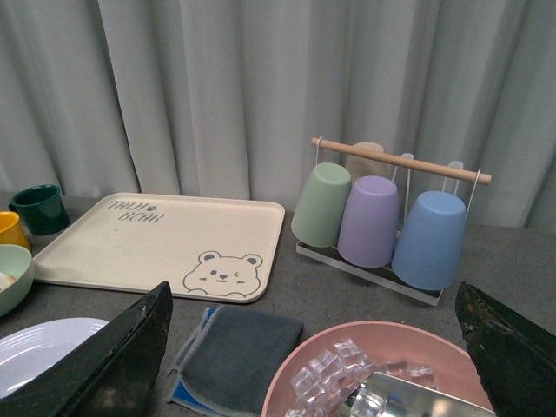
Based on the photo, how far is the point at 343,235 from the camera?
47.1 centimetres

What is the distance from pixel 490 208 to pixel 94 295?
0.712 m

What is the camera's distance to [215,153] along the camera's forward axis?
64.8 cm

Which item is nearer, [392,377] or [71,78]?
[392,377]

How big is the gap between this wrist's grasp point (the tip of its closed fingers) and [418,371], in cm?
26.9

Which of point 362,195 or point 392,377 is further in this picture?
point 362,195

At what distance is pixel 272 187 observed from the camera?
697 millimetres

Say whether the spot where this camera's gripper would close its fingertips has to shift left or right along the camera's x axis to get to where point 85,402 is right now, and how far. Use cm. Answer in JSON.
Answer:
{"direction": "left", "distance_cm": 4.3}

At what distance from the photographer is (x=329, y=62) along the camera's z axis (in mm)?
553

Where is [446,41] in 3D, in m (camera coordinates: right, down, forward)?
(0.271, -0.276, 0.551)

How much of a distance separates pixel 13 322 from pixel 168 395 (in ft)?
0.856

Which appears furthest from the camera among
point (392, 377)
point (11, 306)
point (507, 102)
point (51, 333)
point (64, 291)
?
point (507, 102)

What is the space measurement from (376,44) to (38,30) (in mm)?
563

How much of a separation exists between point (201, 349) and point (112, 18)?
503 mm

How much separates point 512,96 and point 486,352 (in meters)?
0.649

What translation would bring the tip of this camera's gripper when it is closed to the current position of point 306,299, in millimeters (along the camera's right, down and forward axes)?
(32, 100, 391)

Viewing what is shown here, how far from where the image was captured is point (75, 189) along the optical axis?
77.6 cm

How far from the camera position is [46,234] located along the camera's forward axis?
0.638 meters

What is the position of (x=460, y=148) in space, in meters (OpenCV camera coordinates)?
(0.313, -0.111, 0.589)

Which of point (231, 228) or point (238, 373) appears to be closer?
point (238, 373)

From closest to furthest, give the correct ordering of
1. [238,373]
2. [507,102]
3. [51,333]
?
1. [238,373]
2. [51,333]
3. [507,102]

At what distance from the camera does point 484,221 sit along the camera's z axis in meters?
0.682

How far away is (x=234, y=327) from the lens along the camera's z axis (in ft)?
1.404

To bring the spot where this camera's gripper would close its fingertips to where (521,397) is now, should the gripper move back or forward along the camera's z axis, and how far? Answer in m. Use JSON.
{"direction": "back", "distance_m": 0.023}

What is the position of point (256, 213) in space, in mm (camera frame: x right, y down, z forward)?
(-43, 1, 692)

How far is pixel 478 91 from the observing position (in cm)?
54.1

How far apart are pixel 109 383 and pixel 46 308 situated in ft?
1.680
